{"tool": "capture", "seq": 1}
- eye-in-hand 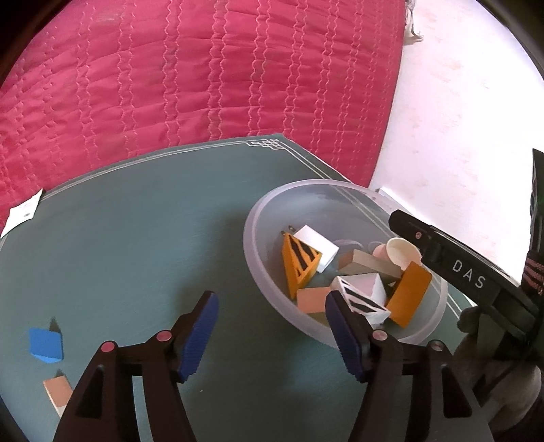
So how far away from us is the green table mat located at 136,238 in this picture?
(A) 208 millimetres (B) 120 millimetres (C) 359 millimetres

A

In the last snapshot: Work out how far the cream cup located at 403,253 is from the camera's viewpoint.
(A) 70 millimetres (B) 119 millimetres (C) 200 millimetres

C

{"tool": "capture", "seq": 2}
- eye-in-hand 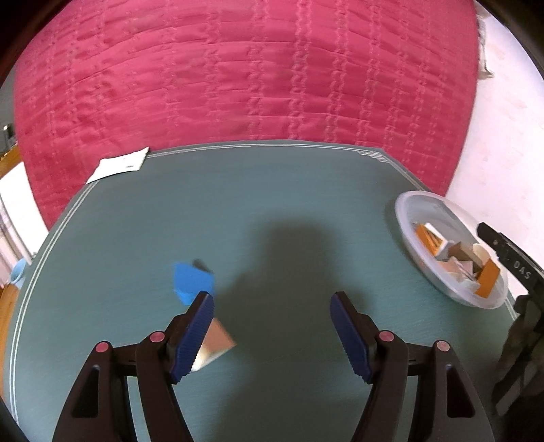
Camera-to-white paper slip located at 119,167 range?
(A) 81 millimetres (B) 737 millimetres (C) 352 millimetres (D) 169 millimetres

C

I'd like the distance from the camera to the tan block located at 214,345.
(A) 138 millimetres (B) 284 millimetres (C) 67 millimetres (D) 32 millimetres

A

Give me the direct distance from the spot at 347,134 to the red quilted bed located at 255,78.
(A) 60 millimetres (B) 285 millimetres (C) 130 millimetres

B

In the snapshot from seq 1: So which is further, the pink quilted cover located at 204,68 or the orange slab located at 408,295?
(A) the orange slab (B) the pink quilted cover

B

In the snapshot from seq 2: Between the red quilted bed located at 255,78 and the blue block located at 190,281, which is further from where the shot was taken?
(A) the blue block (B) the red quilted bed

B

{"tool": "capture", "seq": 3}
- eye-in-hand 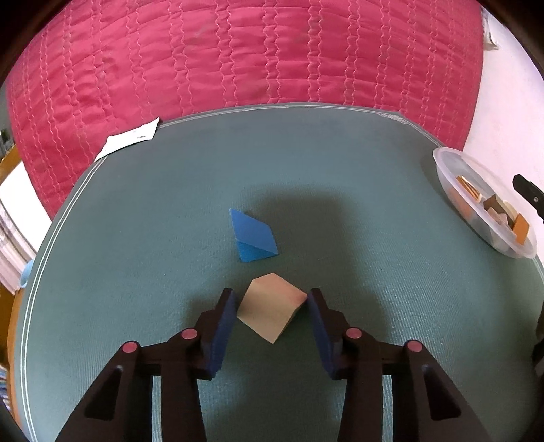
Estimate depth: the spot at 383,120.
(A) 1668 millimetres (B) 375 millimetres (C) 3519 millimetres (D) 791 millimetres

B

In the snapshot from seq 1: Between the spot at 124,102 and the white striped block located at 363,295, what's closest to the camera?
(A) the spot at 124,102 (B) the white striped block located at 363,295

B

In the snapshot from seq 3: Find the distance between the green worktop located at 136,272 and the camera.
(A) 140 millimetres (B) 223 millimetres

A

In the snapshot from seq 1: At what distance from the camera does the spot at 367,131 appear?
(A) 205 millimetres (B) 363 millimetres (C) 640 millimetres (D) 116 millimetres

C

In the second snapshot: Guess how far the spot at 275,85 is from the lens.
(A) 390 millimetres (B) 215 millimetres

A

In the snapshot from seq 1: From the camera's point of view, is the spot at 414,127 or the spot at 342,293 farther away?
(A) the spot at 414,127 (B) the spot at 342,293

A

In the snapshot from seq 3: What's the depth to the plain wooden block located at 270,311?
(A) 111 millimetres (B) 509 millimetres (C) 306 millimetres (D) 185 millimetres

A

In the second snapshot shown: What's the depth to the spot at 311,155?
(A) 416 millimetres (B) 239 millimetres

A

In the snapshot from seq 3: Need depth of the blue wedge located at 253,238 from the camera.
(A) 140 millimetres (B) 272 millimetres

A

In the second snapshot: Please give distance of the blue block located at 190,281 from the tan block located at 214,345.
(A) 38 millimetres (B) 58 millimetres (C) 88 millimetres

B

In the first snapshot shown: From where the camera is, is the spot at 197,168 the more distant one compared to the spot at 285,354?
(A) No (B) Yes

B

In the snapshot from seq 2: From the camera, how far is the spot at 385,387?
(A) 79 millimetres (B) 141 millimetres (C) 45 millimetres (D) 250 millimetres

C

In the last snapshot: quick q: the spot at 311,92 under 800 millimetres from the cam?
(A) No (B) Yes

B

